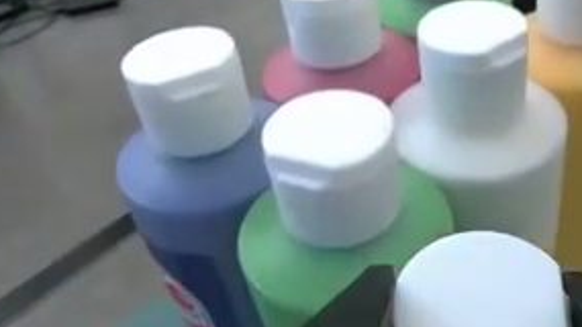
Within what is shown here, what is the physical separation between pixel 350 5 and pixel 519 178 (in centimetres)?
6.7

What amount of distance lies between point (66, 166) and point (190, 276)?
1.828 metres

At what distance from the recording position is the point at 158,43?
171mm

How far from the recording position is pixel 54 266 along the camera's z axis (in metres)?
1.624

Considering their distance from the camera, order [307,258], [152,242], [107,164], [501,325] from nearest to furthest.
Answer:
1. [501,325]
2. [307,258]
3. [152,242]
4. [107,164]

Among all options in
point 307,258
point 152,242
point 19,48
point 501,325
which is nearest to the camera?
point 501,325

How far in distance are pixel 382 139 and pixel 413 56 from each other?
78 millimetres

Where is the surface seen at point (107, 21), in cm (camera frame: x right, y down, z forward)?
(-64.7, -51.3, 257.9)

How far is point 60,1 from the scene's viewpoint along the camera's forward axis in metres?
2.733

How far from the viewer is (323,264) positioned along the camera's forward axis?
139 millimetres

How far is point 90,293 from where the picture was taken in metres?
1.534

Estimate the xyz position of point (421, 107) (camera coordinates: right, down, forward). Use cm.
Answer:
(3.4, -1.4, 16.8)

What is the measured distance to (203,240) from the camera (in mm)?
170

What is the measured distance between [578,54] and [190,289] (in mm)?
126

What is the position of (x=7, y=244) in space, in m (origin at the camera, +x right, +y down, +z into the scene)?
(-0.660, 0.194, 1.716)

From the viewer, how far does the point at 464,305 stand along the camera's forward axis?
3.38 inches

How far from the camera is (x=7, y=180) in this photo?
192.0 cm

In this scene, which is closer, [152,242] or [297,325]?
[297,325]

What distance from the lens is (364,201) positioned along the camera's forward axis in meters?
0.131

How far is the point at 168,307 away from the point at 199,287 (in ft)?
0.188

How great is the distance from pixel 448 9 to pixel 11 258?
167.7cm

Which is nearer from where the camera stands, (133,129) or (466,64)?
(466,64)
